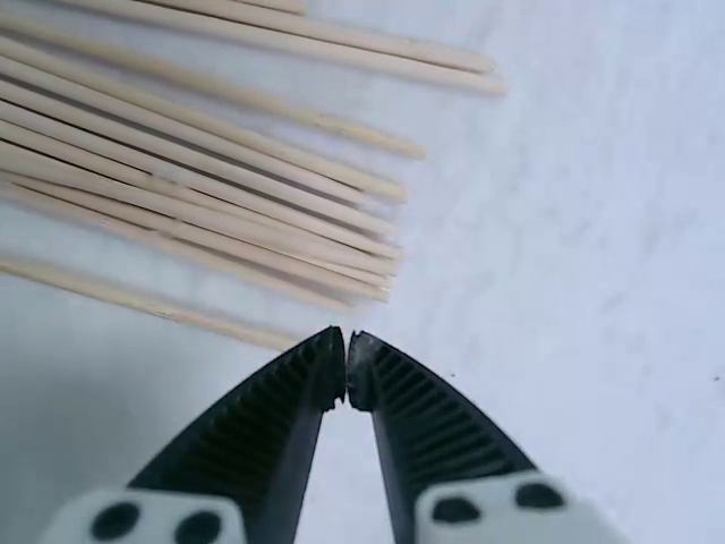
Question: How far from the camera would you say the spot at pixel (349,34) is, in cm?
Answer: About 18.0 cm from the camera.

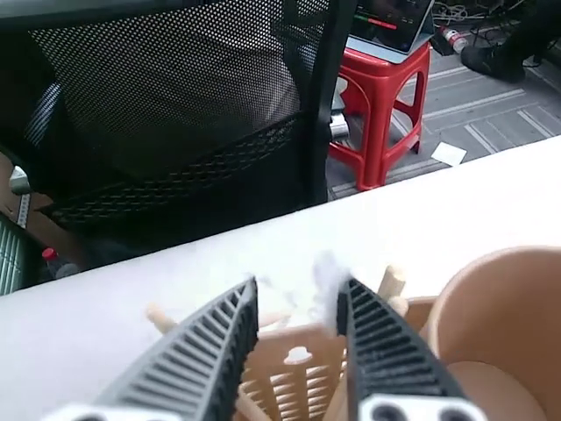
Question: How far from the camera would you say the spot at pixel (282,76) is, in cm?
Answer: About 49.9 cm from the camera.

